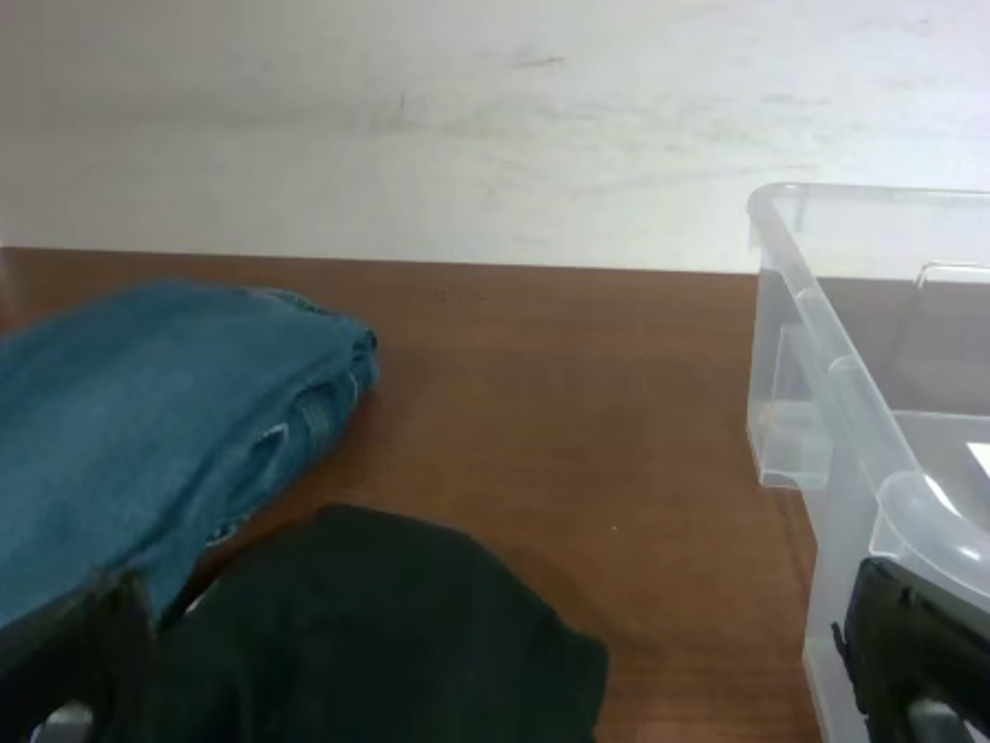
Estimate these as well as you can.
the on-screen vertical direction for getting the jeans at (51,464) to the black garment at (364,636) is down
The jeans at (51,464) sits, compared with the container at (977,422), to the left in the photo.
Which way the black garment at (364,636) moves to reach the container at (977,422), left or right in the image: right.
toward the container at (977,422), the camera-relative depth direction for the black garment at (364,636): farther
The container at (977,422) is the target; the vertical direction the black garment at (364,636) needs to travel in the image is up.
